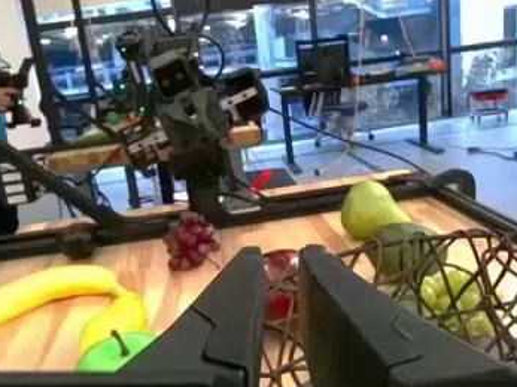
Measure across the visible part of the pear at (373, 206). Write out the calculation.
Actual size ≈ 7.0 cm
Edges: (342, 221), (392, 198)
Size in the image = sqrt((392 - 342)^2 + (221 - 198)^2) = 55 px
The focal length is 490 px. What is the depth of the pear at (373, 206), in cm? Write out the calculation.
Distance = focal length * actual size / size in the image = 490 * 7.0 / 55 = 62.4 cm
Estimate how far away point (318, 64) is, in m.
4.06
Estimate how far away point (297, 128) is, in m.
4.25
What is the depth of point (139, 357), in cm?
6.2
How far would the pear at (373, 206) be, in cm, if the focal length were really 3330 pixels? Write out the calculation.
Distance = focal length * actual size / size in the image = 3330 * 7.0 / 55 = 423.8 cm
